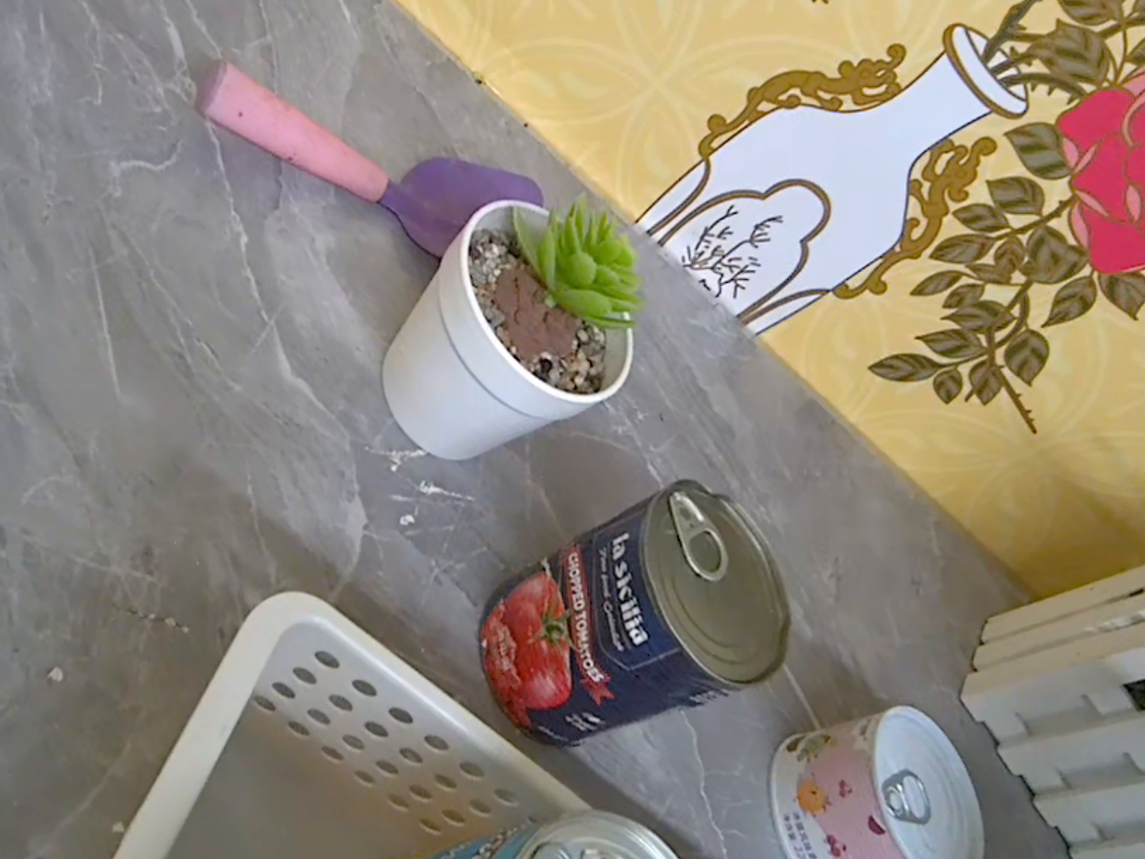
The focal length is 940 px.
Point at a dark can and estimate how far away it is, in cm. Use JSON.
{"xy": [641, 624], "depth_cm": 33.4}
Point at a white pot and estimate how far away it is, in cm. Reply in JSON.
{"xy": [472, 400], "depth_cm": 39.6}
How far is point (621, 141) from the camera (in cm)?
62.6
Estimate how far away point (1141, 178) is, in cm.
53.6
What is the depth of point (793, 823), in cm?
45.3
